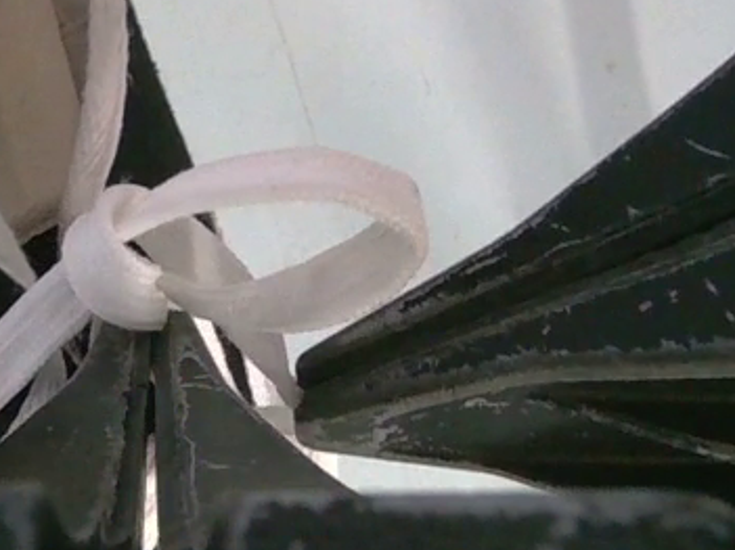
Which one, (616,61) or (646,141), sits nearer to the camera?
(646,141)

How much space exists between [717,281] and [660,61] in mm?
442

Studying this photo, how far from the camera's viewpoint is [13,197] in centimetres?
13.2

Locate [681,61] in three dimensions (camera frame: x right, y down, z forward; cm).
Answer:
(16.6, -11.7, 53.0)

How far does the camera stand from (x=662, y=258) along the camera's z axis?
0.337ft

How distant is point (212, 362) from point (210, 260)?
0.054 feet

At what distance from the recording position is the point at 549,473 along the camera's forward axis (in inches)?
5.20

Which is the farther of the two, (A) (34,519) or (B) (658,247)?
(B) (658,247)

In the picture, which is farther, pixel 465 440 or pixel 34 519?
pixel 465 440

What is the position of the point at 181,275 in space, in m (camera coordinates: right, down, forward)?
(-0.026, 0.000, 0.121)

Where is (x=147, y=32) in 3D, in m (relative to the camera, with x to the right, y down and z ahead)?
(-0.058, -0.064, 0.229)

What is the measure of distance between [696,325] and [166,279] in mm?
62

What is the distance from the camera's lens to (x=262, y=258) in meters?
0.26

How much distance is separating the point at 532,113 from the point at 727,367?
30.8 cm

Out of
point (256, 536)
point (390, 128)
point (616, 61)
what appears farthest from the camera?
point (616, 61)

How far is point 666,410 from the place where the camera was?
0.12 m

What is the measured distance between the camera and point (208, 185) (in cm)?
10.3

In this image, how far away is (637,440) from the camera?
12.4 cm

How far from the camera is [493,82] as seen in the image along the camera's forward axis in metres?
0.37

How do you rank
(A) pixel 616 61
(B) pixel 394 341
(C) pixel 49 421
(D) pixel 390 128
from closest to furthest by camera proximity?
1. (C) pixel 49 421
2. (B) pixel 394 341
3. (D) pixel 390 128
4. (A) pixel 616 61

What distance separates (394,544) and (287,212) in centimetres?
23.9

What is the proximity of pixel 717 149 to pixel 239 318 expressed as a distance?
0.06 metres

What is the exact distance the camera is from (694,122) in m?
0.10
